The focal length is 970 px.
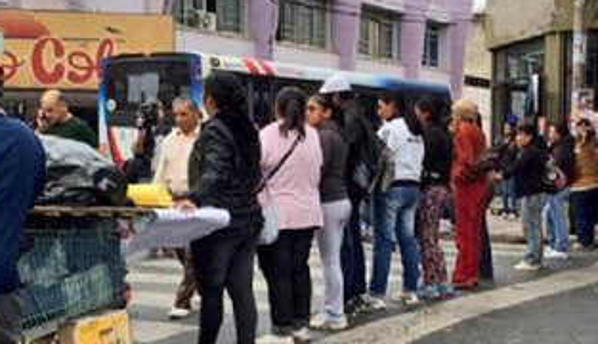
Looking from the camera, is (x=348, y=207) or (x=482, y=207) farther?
(x=482, y=207)

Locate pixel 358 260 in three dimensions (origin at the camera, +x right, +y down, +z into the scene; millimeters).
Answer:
(510, 763, 8300)

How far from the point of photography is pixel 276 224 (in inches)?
263

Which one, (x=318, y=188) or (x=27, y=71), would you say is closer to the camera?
(x=318, y=188)

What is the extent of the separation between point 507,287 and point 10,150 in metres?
6.48

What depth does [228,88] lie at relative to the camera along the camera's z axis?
19.8ft

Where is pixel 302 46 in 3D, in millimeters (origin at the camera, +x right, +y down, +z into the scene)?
(157, -5018, 38649)

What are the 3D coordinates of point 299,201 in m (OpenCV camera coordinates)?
(0.00, 0.21, 6.88)

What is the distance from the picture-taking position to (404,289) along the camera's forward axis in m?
8.83

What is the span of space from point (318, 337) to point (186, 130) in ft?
6.49

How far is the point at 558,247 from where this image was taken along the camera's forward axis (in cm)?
1178

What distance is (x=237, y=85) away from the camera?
240 inches

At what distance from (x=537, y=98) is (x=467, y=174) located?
864cm

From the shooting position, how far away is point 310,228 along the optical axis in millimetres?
6963

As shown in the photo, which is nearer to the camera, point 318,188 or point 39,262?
point 39,262

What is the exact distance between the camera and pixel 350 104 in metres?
7.82

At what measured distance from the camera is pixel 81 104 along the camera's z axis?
2887cm

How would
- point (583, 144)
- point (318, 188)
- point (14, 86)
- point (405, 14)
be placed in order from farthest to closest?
point (405, 14)
point (14, 86)
point (583, 144)
point (318, 188)

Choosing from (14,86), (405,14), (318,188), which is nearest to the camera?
(318,188)

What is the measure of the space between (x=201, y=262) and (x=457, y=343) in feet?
7.07

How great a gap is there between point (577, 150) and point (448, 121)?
3.98m

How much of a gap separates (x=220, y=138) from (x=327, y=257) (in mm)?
1781

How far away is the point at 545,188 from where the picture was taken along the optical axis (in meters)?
10.7
